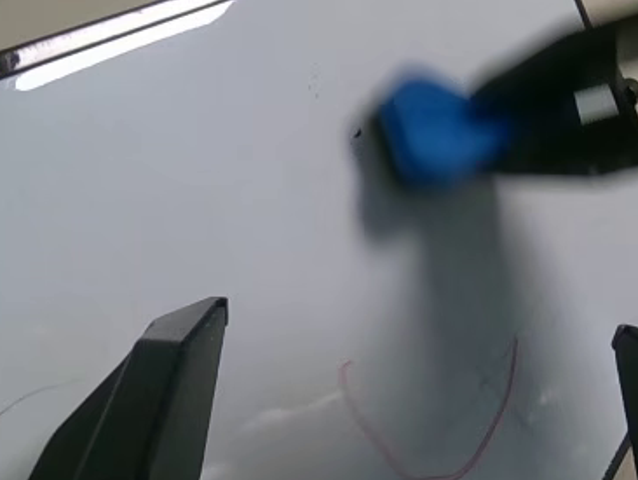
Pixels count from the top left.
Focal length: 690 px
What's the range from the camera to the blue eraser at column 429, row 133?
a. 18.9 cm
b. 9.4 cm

a.

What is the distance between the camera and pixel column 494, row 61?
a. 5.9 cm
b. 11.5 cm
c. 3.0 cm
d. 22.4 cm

d.

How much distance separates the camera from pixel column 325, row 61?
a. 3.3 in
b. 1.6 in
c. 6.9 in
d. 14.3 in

c.

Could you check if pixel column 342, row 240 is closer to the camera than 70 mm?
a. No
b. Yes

a.

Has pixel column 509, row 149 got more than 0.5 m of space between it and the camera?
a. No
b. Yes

a.

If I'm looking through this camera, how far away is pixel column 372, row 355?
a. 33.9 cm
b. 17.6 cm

b.

